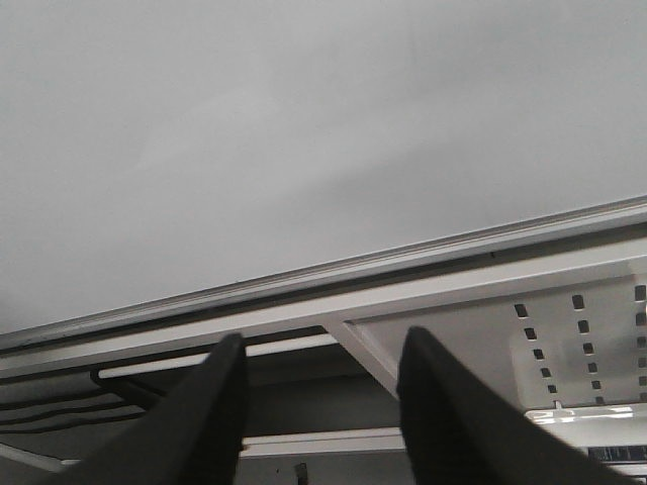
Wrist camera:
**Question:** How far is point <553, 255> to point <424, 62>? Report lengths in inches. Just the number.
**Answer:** 7

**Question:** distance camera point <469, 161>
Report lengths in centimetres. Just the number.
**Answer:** 26

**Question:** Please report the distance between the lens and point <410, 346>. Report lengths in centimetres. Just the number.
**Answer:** 10

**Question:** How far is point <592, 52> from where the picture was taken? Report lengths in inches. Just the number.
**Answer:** 8

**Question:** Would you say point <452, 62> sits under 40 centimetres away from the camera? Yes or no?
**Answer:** yes

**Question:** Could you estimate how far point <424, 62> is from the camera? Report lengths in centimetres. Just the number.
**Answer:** 22

